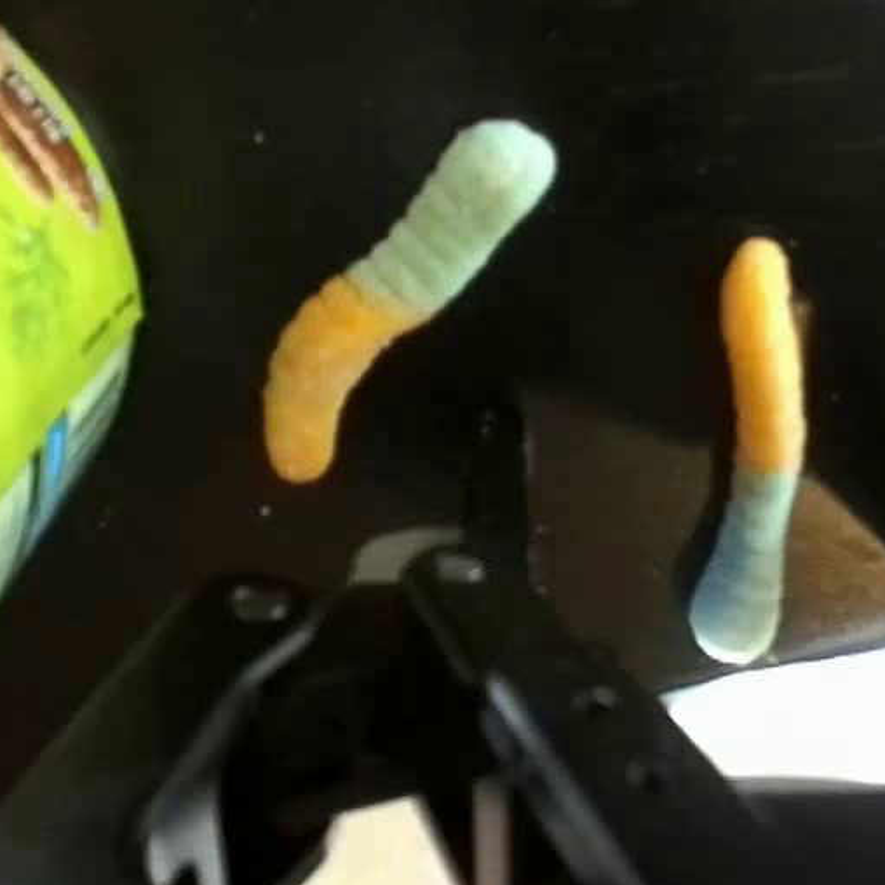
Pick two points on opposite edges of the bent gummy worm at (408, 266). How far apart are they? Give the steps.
Actual span ≈ 5.0 cm
Opposite edges: (267, 447), (521, 124)
Apparent span = √((521 - 267)² + (447 - 124)²) = 411 px
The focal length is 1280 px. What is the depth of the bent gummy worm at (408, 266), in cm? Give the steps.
Depth = focal length × actual span / apparent span = 1280 × 5.0 / 411 = 15.6 cm
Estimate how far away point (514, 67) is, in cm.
14.9
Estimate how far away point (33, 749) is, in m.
0.18
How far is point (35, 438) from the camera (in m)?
0.12
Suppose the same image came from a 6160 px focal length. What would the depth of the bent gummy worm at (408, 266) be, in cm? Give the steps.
Depth = focal length × actual span / apparent span = 6160 × 5.0 / 411 = 74.9 cm
